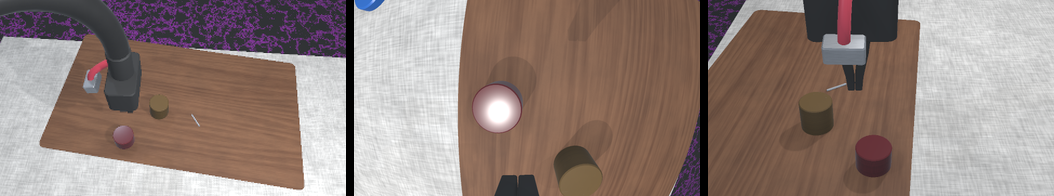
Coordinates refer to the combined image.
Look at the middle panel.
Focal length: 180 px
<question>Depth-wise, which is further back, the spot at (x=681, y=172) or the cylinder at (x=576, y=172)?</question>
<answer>The spot at (x=681, y=172)</answer>
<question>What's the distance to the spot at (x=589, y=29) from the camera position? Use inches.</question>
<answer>7.8 inches</answer>
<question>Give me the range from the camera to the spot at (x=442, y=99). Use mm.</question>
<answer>215 millimetres</answer>
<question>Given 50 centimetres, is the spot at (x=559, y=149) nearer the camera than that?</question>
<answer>Yes</answer>
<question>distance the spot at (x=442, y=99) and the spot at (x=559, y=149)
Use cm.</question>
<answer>16.8 centimetres</answer>
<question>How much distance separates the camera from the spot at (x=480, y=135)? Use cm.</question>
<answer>22.3 centimetres</answer>
